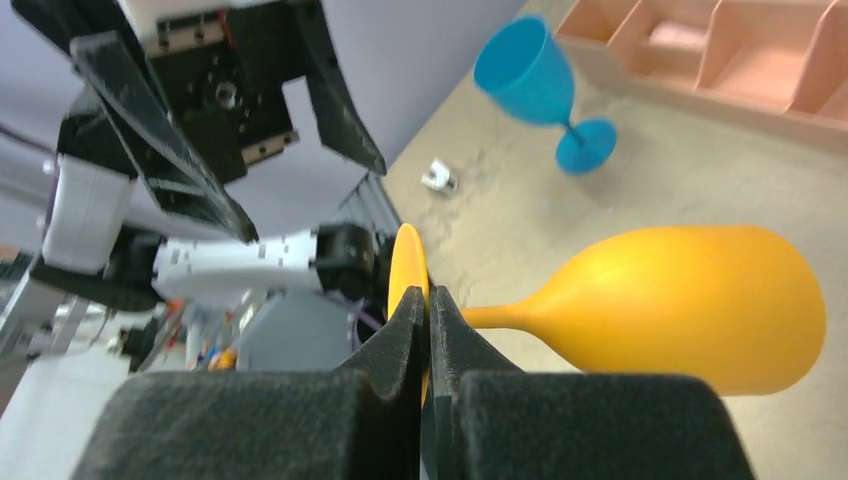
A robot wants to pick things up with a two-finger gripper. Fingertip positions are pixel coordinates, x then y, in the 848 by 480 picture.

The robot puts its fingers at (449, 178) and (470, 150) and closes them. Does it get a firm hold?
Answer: No

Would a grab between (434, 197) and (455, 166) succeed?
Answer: Yes

